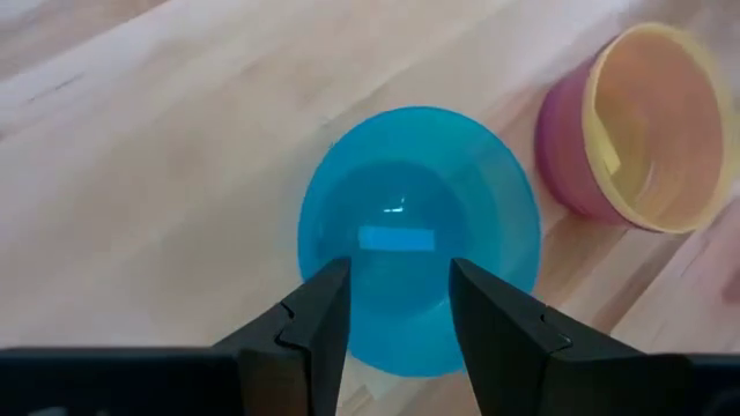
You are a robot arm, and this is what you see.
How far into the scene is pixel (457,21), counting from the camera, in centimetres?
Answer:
22.9 cm, roughly.
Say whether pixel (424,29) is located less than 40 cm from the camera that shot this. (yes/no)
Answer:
yes
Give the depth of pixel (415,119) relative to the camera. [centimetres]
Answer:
Around 21.0 cm.
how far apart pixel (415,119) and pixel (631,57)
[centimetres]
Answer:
Close to 14.7 cm.
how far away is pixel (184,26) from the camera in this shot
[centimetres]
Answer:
It's about 18.0 cm away.
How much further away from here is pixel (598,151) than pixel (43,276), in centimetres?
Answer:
Around 4.0 cm deeper.
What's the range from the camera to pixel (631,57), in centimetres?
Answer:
Roughly 23.2 cm.
